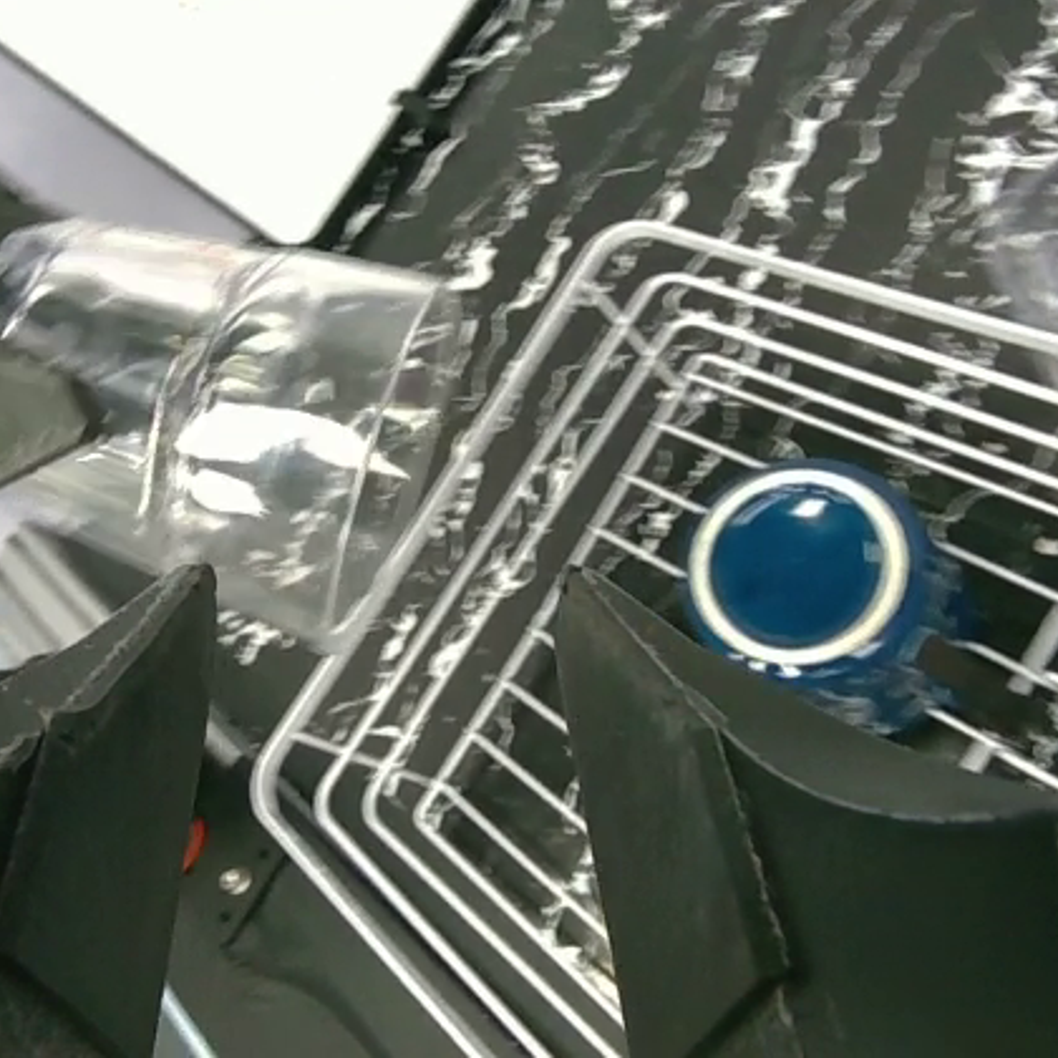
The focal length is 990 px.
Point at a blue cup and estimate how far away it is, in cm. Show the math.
Location: (819, 580)
Edges: (706, 515), (932, 636)
Apparent size = √((932 − 706)² + (636 − 515)²) = 256 px
Real size ≈ 8.3 cm
Depth = focal length × real size / apparent size = 990 × 8.3 / 256 = 32.1 cm
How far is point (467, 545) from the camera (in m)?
0.554
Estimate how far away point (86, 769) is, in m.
0.089
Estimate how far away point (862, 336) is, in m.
0.464
